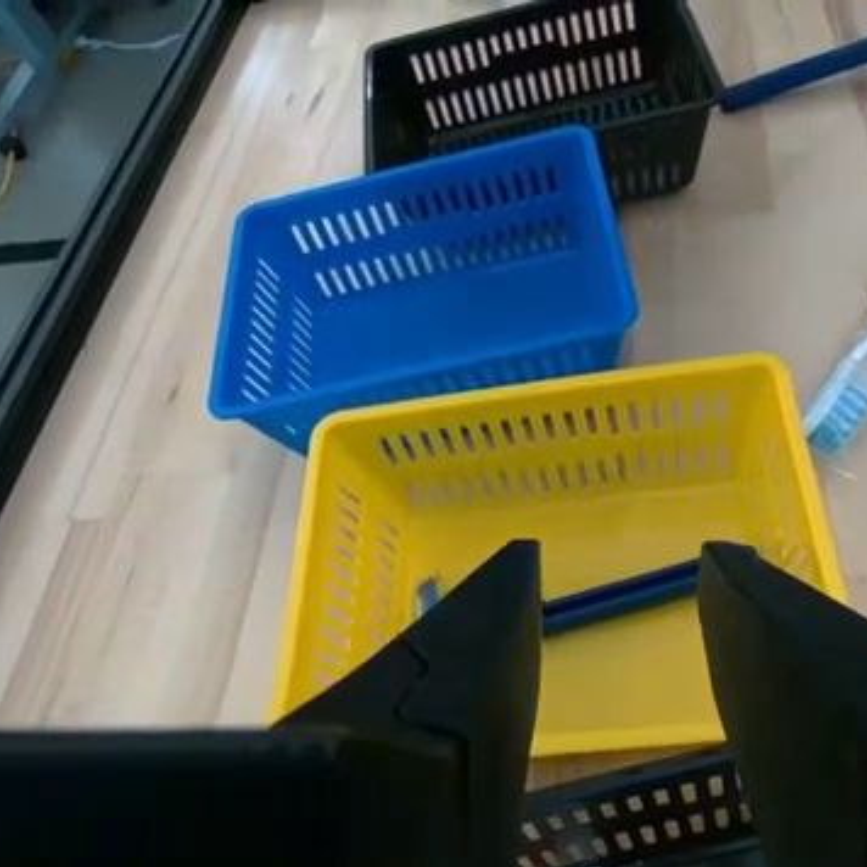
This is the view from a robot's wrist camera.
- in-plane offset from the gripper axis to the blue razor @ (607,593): 0.8 centimeters to the right and 7.9 centimeters down
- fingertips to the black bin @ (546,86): 36.6 centimeters
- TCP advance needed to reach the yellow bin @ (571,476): 16.3 centimeters
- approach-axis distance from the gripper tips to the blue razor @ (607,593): 13.2 centimeters
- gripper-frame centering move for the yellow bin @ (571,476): 0.4 centimeters to the left and 5.0 centimeters down
